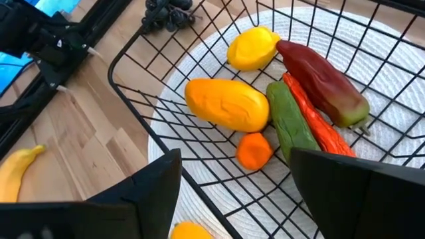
Query: Would the gripper still be short of the dark red pepper at [322, 80] after advancing 9 centimeters in the direction it points? Format: JSON
Result: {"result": true}
Query: Please check if the fingers are aligned to the orange mango-like fruit at [227, 104] within 2.6 centimeters. Format: JSON
Result: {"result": true}
Query: how much to nudge the hand left or right for the green cucumber at [292, 119]
[centimetres] Format: JSON Positive means right.
Result: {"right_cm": 6.8}
Query: The yellow fruit at [252, 48] is on the left or the right of the end effector? Format: JSON
Result: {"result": "right"}
